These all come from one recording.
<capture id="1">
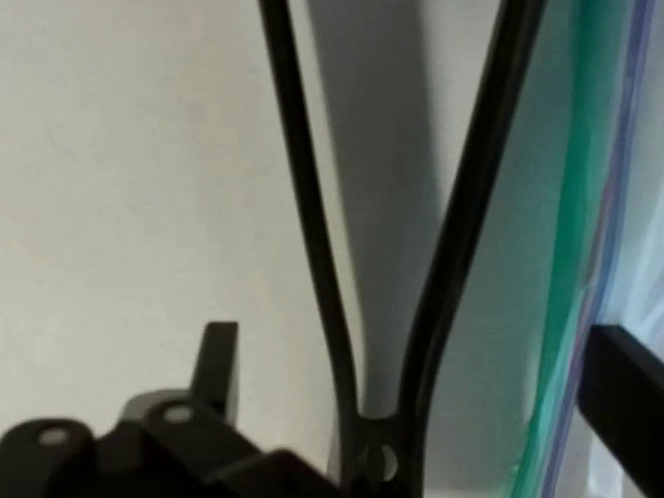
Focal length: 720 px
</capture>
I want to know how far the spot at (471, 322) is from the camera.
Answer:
7.9 inches
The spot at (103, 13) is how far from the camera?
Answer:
6.1 inches
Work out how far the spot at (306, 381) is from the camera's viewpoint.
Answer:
8.0 inches
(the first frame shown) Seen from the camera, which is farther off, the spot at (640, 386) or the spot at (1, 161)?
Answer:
the spot at (1, 161)
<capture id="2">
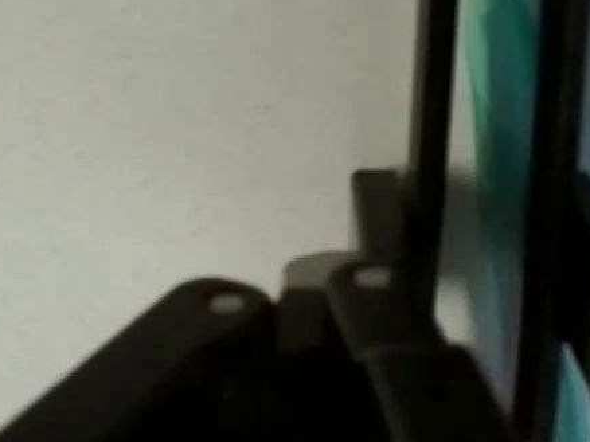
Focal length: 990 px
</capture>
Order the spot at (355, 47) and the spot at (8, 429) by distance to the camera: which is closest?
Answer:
the spot at (8, 429)
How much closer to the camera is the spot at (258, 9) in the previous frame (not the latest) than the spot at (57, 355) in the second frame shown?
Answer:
1.0 inches
